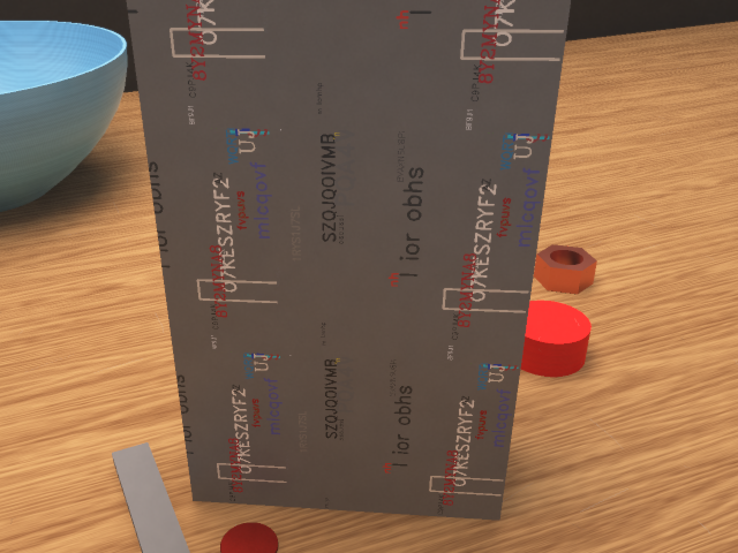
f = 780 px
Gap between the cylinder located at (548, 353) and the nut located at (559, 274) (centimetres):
4.9
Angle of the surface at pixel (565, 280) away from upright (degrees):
0
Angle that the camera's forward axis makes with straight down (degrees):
60
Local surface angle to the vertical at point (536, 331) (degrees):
90
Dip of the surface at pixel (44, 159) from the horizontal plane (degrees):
56
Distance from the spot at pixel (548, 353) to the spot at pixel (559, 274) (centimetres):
9.2
